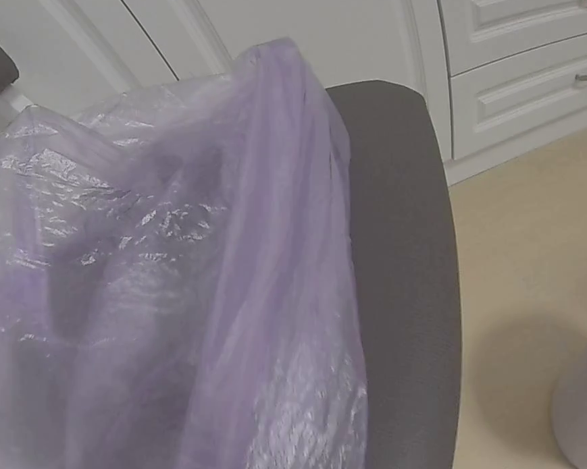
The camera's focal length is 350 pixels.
Give the depth of point x=21, y=135 relative to the camera. Reply in plain English.
=> Estimated at 19.6 cm.
Depth reading at point x=168, y=120? Reply in plain English.
=> Its depth is about 26.9 cm.
Roughly how far is point x=406, y=424 from point x=3, y=170 in the actual scene? Reply in plain English.
=> I get 27.4 cm.
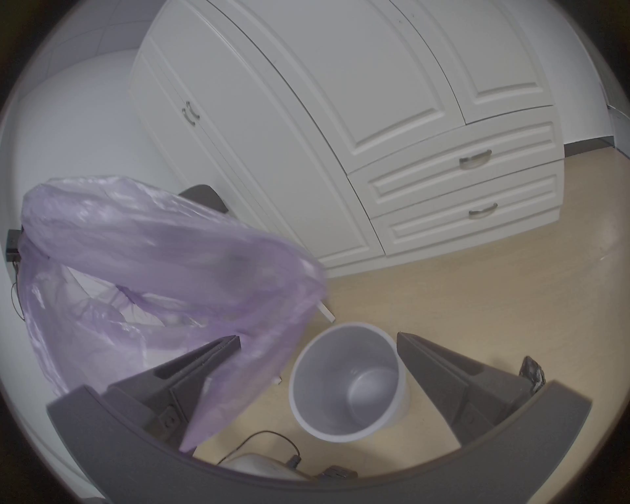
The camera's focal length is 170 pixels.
Give the depth of point x=431, y=217 relative to the camera. Reply in plain English.
=> Estimated at 51.5 cm.
Depth reading at point x=357, y=380? Reply in plain English.
=> Its depth is about 42.3 cm.
Roughly how far is point x=388, y=356 from point x=396, y=202 in the actual scene? Reply in plain English.
=> I get 46.0 cm.
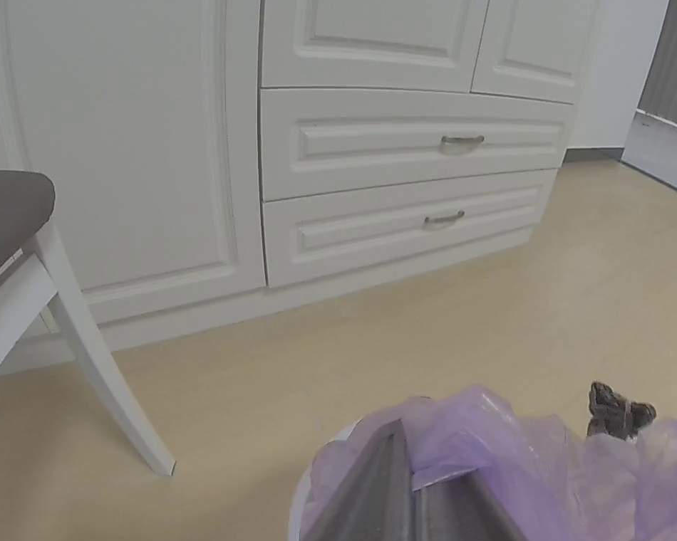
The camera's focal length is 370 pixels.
Give the depth of point x=498, y=119 relative to the camera. Reply in plain English.
=> Estimated at 69.3 cm.
Depth reading at point x=458, y=39? Reply in plain English.
=> Its depth is about 55.2 cm.
Roughly how far is point x=498, y=119 from point x=598, y=401 in the actual scene? Reply in plain English.
=> I get 58.3 cm.
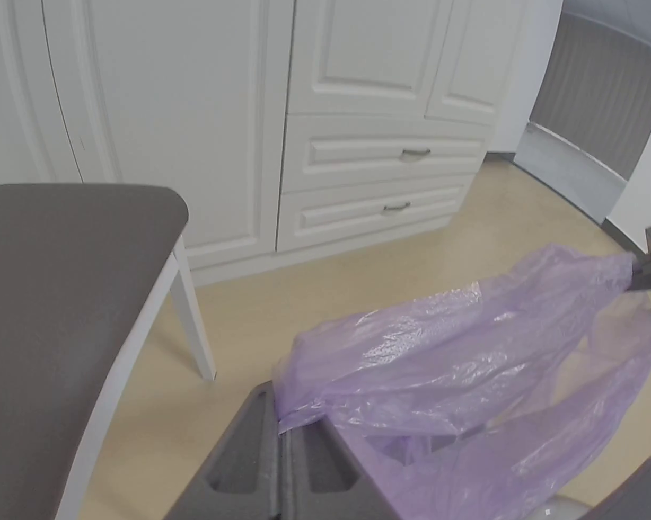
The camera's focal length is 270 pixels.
Give the depth of point x=425, y=288 relative to the camera. Reply in plain English.
=> Estimated at 85.9 cm.
Depth reading at point x=318, y=215? Reply in plain English.
=> Its depth is about 72.6 cm.
Roughly how far is point x=91, y=74 from point x=121, y=308 in the actual scene? Reply in plain English.
=> I get 39.6 cm.
